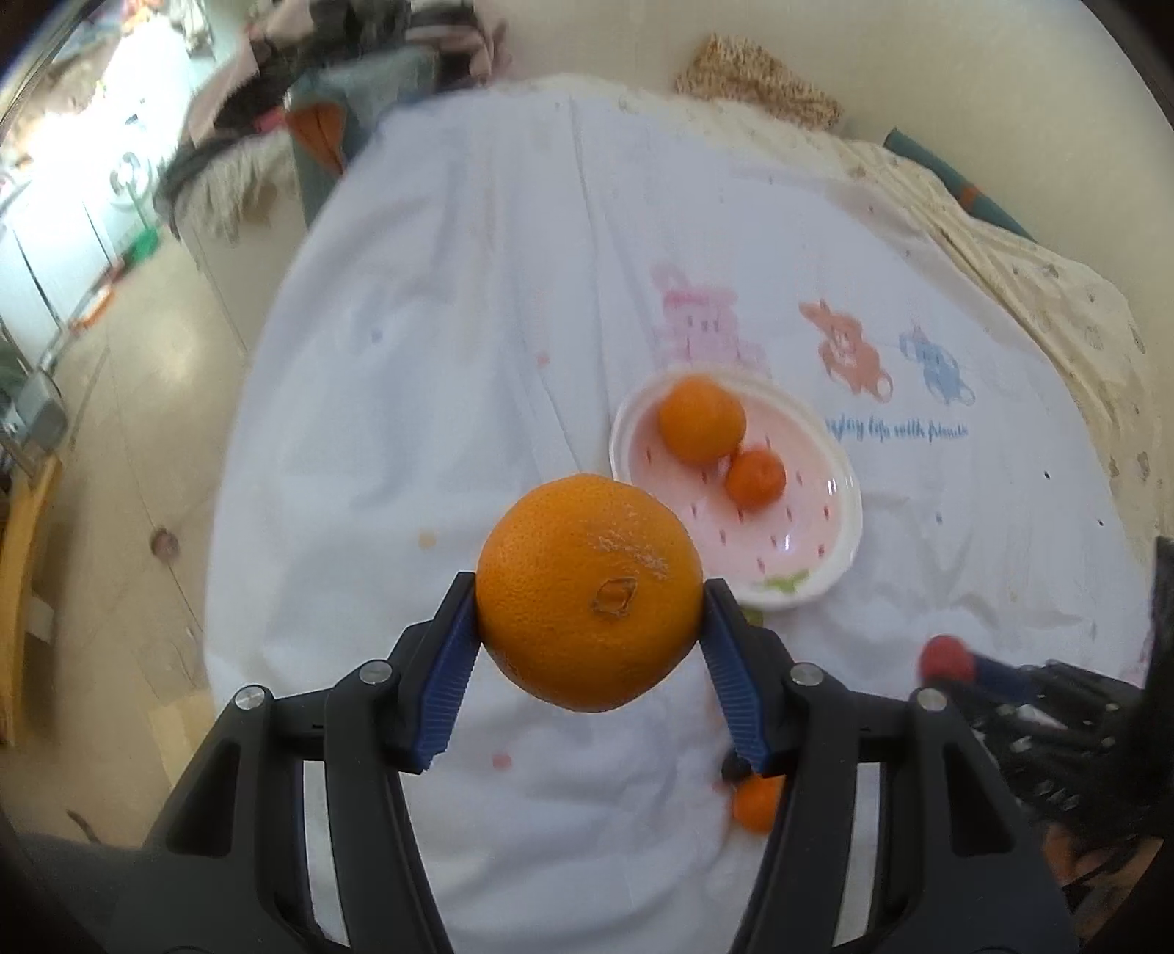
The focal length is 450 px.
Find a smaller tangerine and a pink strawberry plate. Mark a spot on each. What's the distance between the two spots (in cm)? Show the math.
Smaller tangerine: at (756, 481), depth ~ 29.6 cm
Pink strawberry plate: at (780, 555), depth ~ 29.8 cm
Gap in the image plane ~ 5.6 cm
Depth gap = 29.8 - 29.6 = 0.2 cm
Total distance = sqrt(gap in the image plane**2 + depth gap**2) = sqrt(5.6**2 + 0.2**2) = 5.6 cm
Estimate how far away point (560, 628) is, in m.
0.094
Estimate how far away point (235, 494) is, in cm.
24.0
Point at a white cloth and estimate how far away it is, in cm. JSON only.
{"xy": [503, 266], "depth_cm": 38.2}
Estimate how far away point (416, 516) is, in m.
0.243
